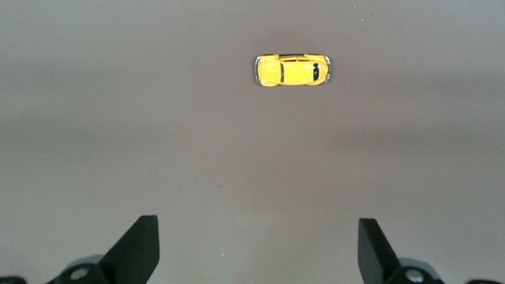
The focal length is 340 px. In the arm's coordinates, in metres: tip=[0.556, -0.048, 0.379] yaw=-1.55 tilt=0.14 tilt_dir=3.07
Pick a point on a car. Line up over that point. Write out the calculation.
Car: pixel (294, 69)
Where the gripper would land: (276, 82)
Gap right in the image ≈ 0.025 m
Gap up in the image ≈ 0.020 m
Image right, in the arm's axes = (cos(yaw), sin(yaw)) = (cos(-1.55), sin(-1.55)) = (0.021, -1.000)
Image up, in the arm's axes = (-sin(yaw), cos(yaw)) = (1.000, 0.021)
Move = gap right · image right + gap up · image up = 0.025 · (0.021, -1.000) + 0.020 · (1.000, 0.021) = (0.021, -0.025) m
Goal = tip + move = (0.556, -0.048) + (0.021, -0.025) = (0.577, -0.073) m
Length of the move = √(0.021² + (-0.025)²) = 0.033 m
Lined up to begin with (within 0.02 m)? 0.033 ≥ 0.02, so no
